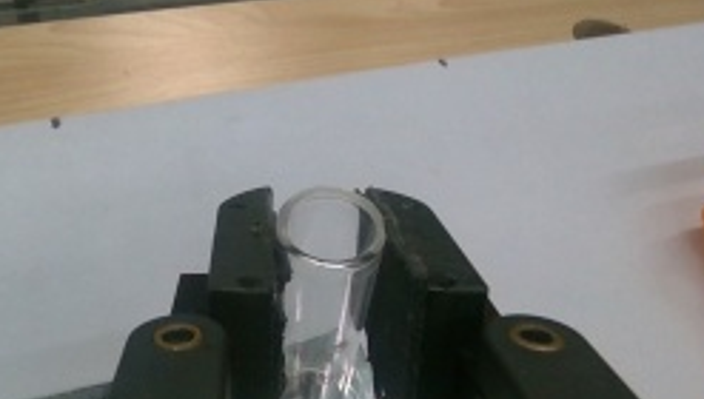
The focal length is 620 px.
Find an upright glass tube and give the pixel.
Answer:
(329, 280)

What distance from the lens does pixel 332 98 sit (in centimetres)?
30.6

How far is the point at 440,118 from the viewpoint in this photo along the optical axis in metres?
0.313

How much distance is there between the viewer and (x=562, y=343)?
77mm

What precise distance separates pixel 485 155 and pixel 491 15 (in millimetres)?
163

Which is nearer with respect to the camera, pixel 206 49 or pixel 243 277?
pixel 243 277

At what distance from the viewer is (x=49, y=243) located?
0.706ft

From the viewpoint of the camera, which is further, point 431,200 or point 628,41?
point 628,41

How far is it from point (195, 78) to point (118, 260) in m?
0.138

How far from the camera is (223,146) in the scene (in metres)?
0.269

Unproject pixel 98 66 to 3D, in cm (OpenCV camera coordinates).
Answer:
(-13.5, -7.1, 31.6)

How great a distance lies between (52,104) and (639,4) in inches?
15.82

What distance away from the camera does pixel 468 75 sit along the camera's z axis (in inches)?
13.45

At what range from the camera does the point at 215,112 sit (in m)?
0.282

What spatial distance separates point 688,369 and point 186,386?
9.32 inches

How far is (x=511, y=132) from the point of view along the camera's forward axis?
1.040 ft

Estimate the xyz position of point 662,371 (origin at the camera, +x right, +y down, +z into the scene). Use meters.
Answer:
(0.113, 0.064, 0.244)

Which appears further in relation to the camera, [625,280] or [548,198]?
[548,198]
